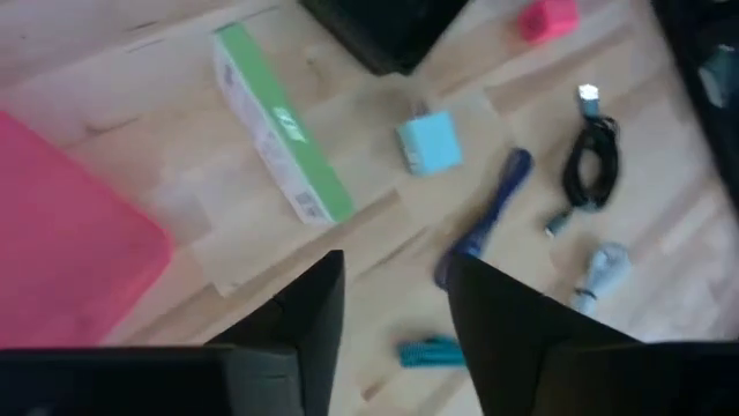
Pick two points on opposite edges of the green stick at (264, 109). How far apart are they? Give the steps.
True span ≈ 11.2 cm
Opposite edges: (217, 31), (334, 224)
Span in pixels = √((334 − 217)² + (224 − 31)²) = 226 px
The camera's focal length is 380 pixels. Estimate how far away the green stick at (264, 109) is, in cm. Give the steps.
Depth = focal length × true span ÷ span in pixels = 380 × 11.2 ÷ 226 = 18.8 cm
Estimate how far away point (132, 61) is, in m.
0.241
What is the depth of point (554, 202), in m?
0.368
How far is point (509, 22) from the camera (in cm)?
35.8
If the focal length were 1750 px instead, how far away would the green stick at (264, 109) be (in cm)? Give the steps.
Depth = focal length × true span ÷ span in pixels = 1750 × 11.2 ÷ 226 = 86.7 cm
